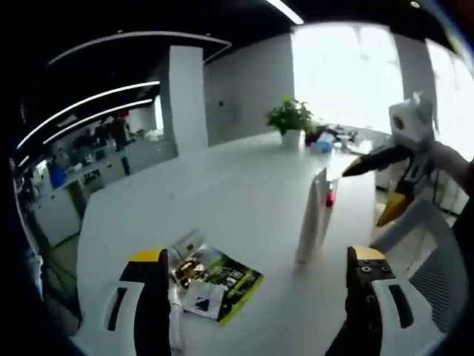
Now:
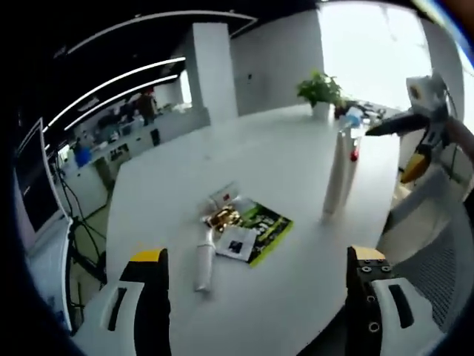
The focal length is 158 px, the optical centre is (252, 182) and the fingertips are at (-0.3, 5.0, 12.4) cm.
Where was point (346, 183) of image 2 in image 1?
[320, 231]
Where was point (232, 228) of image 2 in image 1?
[198, 284]
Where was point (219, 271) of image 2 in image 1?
[188, 330]
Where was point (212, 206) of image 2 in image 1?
[176, 257]
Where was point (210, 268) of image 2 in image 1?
[177, 329]
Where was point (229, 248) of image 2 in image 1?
[195, 305]
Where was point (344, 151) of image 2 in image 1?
[319, 198]
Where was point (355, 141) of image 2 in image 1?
[331, 184]
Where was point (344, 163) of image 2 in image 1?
[318, 210]
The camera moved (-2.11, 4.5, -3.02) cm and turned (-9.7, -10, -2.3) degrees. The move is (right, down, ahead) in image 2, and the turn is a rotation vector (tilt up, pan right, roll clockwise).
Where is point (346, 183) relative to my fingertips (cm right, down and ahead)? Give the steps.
Same point in image 1: (320, 231)
Lens distortion: too large to triangulate
Estimated depth ≈ 25.5 cm
Right of the camera ≈ 17.4 cm
Down from the camera ≈ 0.1 cm
Offset = (right, down, depth) - fingertips = (17.4, 0.1, 25.5) - (-0.3, 5.0, 12.4) = (17.7, -4.9, 13.1) cm
Is that point where the fingertips would close? no
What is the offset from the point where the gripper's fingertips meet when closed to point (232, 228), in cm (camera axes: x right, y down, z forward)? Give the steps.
Same point in image 1: (198, 284)
Lens distortion: too large to triangulate
Estimated depth ≈ 29.1 cm
Right of the camera ≈ -3.7 cm
Down from the camera ≈ 8.8 cm
Offset = (right, down, depth) - fingertips = (-3.7, 8.8, 29.1) - (-0.3, 5.0, 12.4) = (-3.4, 3.8, 16.7) cm
Is that point where the fingertips would close? no
